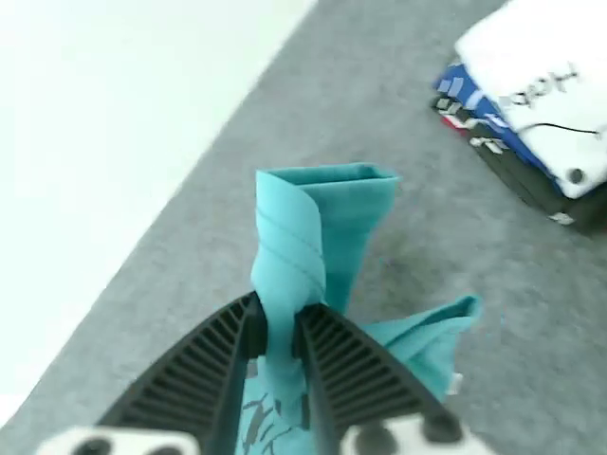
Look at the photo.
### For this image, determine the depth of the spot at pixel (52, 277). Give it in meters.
about 0.440 meters

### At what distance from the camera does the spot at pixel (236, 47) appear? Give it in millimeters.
about 478 millimeters

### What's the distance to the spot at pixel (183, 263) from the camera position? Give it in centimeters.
about 44.2 centimeters

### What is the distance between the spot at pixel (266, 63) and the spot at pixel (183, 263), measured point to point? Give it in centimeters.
about 25.6 centimeters

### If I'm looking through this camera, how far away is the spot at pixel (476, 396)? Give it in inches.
about 11.9 inches

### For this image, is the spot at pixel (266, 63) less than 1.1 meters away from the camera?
yes

